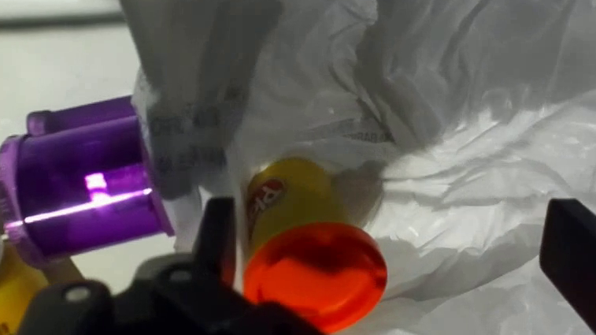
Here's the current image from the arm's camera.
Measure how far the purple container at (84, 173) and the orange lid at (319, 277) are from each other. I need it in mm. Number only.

86

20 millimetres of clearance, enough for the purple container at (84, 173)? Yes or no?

no

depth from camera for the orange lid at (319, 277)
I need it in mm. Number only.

200

